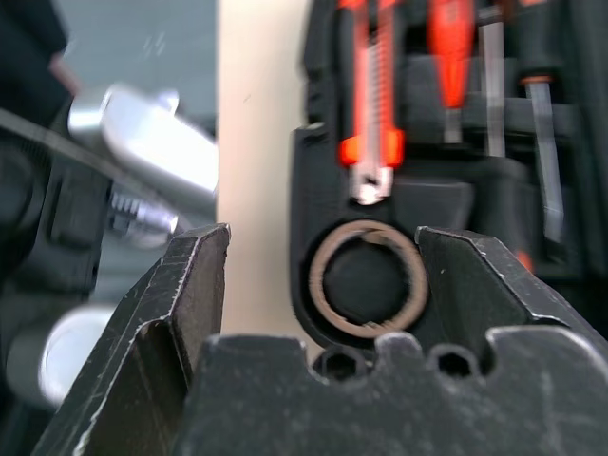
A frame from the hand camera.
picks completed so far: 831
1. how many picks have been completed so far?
831 picks
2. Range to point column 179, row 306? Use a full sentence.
From the lens, point column 179, row 306 is about 6.3 centimetres away.
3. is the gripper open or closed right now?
it's open, with a wide gap between its two fingers.
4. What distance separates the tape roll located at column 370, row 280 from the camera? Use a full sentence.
From the viewpoint of this photo, the tape roll located at column 370, row 280 is 16.8 centimetres away.
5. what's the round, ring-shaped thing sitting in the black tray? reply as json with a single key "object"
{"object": "roll of tape"}
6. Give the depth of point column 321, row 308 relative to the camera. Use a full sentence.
The camera is separated from point column 321, row 308 by 16.1 centimetres.
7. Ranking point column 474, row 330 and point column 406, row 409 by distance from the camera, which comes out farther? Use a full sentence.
In this photo, of point column 474, row 330 and point column 406, row 409, the more distant one is point column 474, row 330.
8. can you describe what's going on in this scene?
a dark gripper is held open over a black tool tray on a pale surface. the tray holds a ring-shaped roll and several tools, some with orange or red parts. off to the left there's a blurry mix of silver, white and black items on a grey surface.
